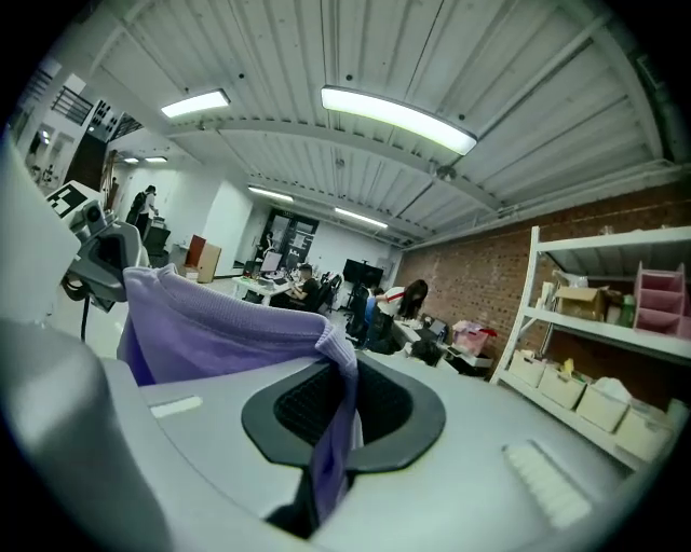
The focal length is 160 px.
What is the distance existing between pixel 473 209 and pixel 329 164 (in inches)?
95.65

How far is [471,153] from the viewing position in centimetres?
122.4

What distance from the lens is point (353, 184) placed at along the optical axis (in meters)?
2.823

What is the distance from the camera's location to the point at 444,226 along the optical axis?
3175 millimetres

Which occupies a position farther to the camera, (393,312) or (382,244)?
(382,244)

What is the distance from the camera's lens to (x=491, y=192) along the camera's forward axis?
5.223ft

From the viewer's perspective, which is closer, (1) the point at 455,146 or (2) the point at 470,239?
(1) the point at 455,146

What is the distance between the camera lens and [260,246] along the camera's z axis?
4.767 meters

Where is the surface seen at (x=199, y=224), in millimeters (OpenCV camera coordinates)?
(-3259, -1049, 2766)

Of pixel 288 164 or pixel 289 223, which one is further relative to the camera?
pixel 289 223

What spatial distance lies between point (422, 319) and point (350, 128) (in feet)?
9.981

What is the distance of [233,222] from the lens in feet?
12.131

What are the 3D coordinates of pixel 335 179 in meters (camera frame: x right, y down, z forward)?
(-0.239, -1.744, 2.807)

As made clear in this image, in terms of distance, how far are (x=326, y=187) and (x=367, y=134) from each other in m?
1.868

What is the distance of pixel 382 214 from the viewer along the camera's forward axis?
3617 mm

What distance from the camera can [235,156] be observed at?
8.430 feet

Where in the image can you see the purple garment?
(216,323)

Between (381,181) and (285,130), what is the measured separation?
1.605 m
